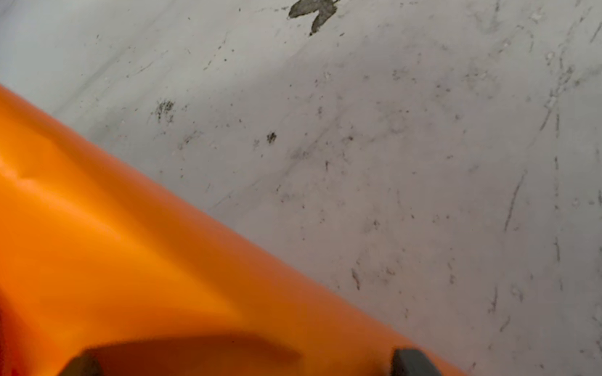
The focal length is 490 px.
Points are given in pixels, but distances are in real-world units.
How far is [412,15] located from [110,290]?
0.652 ft

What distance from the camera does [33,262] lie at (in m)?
0.08

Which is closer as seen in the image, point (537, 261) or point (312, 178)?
point (537, 261)

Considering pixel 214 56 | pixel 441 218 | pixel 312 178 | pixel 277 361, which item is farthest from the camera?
pixel 214 56

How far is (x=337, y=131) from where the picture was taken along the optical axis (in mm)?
240

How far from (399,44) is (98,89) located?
0.26 metres

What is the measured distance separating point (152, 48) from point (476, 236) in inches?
10.19

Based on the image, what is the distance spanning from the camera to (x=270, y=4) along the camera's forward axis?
0.945 feet

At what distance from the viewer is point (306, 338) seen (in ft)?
0.27

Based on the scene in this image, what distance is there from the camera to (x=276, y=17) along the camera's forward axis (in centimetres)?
28.4

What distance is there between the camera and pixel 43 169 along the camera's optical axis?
0.07 m

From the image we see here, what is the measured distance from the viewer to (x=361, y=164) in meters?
0.23

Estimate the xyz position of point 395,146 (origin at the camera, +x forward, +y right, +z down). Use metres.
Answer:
(0.223, 0.040, -0.018)

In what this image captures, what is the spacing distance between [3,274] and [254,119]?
20.0 cm

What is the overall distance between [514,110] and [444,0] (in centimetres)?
6.1

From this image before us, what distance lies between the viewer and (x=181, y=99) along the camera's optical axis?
31.4 cm

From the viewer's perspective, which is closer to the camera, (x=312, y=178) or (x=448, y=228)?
(x=448, y=228)

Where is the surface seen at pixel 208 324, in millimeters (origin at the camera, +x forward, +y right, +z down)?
(78, -15, 19)

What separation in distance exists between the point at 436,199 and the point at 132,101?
234mm

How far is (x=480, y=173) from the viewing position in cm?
20.1

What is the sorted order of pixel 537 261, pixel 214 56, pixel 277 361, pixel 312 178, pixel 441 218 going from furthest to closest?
pixel 214 56, pixel 312 178, pixel 441 218, pixel 537 261, pixel 277 361

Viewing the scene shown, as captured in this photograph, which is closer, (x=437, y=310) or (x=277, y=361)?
(x=277, y=361)

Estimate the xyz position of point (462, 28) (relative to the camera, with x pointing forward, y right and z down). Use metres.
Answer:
(0.217, 0.070, -0.067)
